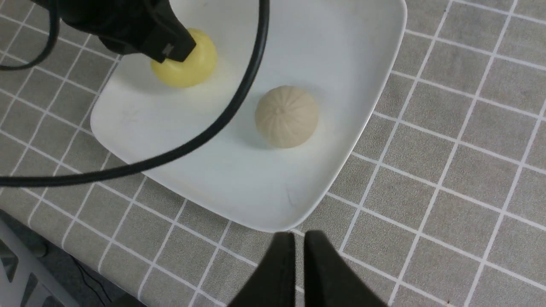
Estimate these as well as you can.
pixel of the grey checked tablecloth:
[447, 170]
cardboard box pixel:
cardboard box not visible
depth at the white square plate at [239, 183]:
34.0 cm
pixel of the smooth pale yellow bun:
[192, 70]
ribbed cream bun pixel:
[286, 116]
